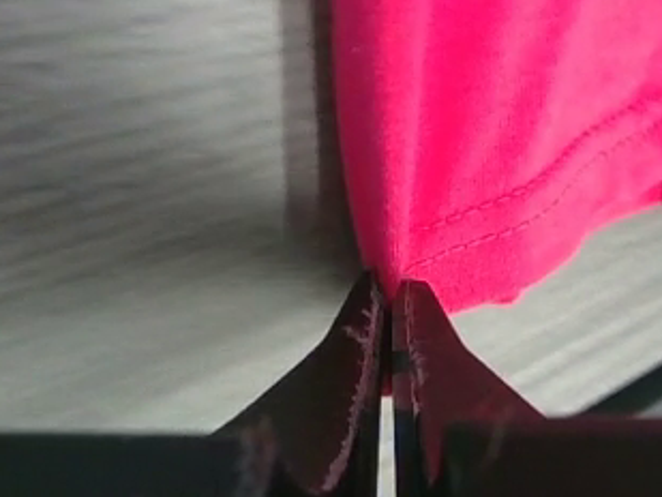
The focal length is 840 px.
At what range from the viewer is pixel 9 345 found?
12.2cm

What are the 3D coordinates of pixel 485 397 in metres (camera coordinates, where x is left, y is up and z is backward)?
(-0.016, -0.015, -0.088)

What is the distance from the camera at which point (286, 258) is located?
143 millimetres

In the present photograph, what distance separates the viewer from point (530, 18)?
14.4 cm

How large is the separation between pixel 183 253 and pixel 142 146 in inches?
0.81

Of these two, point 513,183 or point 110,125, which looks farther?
point 513,183

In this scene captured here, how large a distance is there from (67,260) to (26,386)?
0.021 meters

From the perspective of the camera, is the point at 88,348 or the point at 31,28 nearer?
the point at 31,28

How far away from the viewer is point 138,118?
0.374 feet

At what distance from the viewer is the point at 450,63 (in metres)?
0.139

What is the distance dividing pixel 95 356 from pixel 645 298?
0.159 metres

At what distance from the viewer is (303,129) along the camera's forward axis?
0.429 ft

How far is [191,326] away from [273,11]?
53 millimetres

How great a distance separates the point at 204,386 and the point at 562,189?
0.081 meters

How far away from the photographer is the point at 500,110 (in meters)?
0.151

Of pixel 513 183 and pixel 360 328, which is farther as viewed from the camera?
pixel 513 183

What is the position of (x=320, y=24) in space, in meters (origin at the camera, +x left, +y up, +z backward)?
(0.001, 0.033, -0.122)

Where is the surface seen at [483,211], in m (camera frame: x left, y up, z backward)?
(-0.029, 0.007, -0.160)

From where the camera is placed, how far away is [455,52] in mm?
139

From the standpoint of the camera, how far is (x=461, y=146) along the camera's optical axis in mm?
149

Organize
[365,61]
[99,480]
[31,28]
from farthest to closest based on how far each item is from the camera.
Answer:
[365,61], [31,28], [99,480]

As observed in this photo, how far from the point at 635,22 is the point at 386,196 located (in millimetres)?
70

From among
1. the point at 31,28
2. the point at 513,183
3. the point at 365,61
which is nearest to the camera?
the point at 31,28
